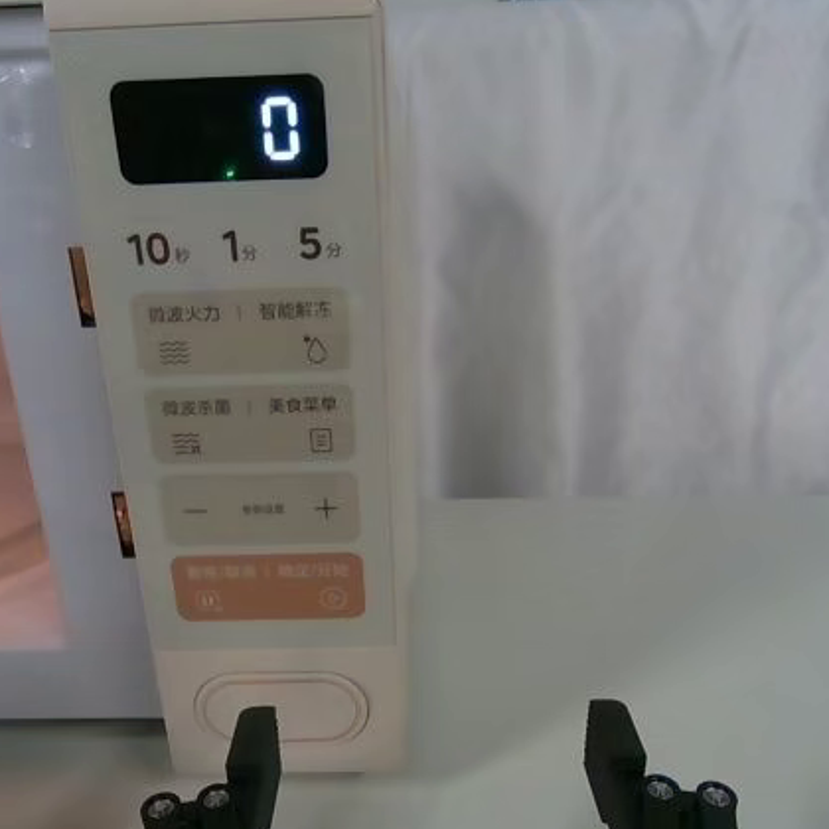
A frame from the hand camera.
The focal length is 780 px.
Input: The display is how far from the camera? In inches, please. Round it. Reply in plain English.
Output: The display lies at roughly 7 inches from the camera.
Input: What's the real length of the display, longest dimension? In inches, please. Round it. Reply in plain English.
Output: The length of the display is about 2 inches.
